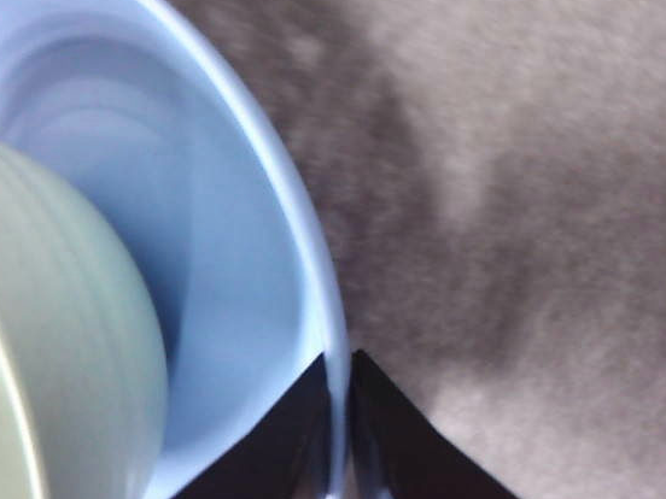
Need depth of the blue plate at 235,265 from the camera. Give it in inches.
That's 5.7 inches.

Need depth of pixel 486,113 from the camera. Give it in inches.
That's 4.6 inches.

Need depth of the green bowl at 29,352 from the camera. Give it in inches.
That's 4.0 inches.

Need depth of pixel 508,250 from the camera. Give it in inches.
That's 4.7 inches.

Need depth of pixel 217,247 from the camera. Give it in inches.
That's 5.8 inches.

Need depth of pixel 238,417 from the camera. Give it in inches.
That's 6.0 inches.

